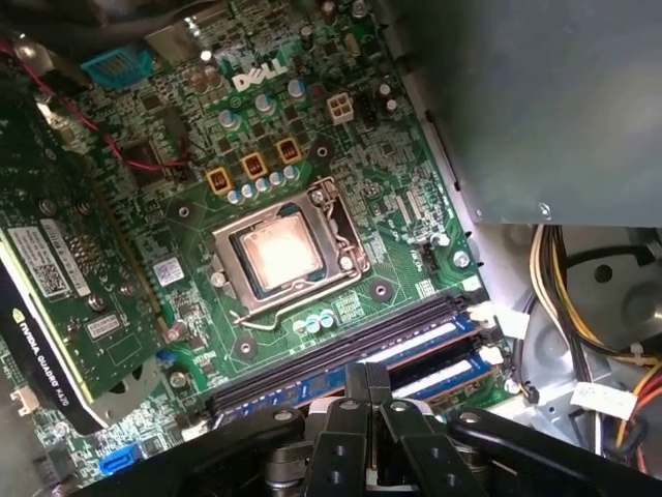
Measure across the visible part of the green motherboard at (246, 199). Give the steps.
Actual size ≈ 17.5 cm
Edge pixels: (41, 299), (417, 117)
Size in pixels = sqrt((417 - 41)^2 + (299 - 117)^2) = 418 px
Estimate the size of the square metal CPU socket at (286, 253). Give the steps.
Actual size ≈ 6.8 cm
Edge pixels: (226, 280), (352, 224)
Size in pixels = sqrt((352 - 226)^2 + (280 - 224)^2) = 138 px
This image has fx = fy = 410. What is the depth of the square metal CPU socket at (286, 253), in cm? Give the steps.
Distance = focal length * actual size / size in pixels = 410 * 6.8 / 138 = 20.2 cm
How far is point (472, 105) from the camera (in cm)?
16.0
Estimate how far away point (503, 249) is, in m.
0.217
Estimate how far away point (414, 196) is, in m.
0.205
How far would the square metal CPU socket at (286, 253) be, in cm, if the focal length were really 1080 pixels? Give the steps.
Distance = focal length * actual size / size in pixels = 1080 * 6.8 / 138 = 53.2 cm
